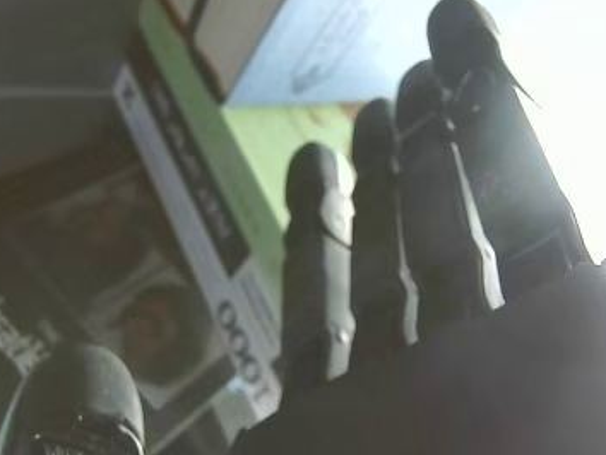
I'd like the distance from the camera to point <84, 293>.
32.7 cm from the camera.
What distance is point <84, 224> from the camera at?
Roughly 34.8 cm.
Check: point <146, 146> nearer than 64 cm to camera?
yep
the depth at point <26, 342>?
28.8 cm from the camera.
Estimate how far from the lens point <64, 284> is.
32.4 cm from the camera.
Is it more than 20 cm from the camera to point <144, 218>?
yep
